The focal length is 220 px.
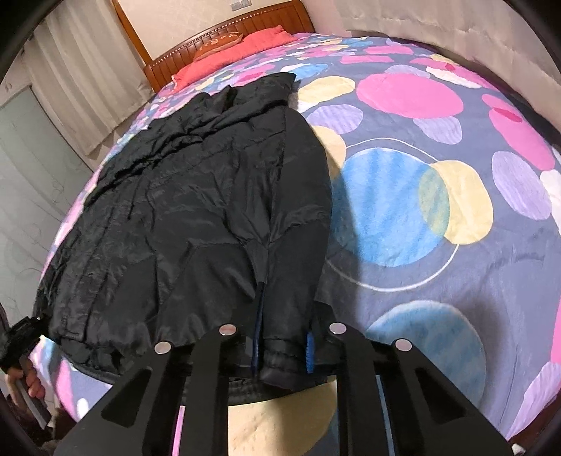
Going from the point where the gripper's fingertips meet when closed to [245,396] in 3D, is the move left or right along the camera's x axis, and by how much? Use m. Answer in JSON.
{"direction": "left", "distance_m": 0.024}

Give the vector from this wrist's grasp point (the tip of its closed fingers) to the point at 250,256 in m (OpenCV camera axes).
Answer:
(-0.026, -0.021, 0.032)

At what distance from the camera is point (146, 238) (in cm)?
21.0

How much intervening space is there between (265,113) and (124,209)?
0.824 feet

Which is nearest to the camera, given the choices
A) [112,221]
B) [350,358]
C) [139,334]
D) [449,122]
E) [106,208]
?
[350,358]

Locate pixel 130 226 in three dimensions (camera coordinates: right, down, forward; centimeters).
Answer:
(-20.2, -1.1, 23.3)

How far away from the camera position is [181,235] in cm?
19.4

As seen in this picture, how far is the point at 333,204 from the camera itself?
0.570 feet

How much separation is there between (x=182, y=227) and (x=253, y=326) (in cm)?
15.4

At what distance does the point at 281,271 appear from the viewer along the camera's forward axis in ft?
0.357

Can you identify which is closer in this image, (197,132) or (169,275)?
(169,275)

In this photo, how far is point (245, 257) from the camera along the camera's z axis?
161mm

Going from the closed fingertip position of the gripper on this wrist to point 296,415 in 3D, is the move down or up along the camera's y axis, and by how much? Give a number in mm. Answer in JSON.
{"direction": "down", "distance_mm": 76}

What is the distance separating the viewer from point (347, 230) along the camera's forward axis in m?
0.156

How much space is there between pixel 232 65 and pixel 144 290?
1260 mm

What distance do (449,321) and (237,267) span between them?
0.154m

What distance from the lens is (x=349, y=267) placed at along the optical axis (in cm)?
14.6

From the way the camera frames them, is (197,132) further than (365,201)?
Yes

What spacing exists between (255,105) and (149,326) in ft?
0.966

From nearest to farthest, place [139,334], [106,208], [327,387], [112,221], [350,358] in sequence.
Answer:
[350,358] < [327,387] < [139,334] < [112,221] < [106,208]

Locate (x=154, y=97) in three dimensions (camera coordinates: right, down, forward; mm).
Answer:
(-1199, -1286, 1438)

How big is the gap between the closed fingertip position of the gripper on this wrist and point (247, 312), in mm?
42

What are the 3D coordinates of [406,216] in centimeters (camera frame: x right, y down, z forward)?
(9.3, -1.4, 14.3)

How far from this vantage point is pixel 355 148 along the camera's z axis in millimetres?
192

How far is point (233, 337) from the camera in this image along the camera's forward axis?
0.073 m

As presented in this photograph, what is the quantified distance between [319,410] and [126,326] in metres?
0.172

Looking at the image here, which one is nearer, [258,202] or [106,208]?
[258,202]
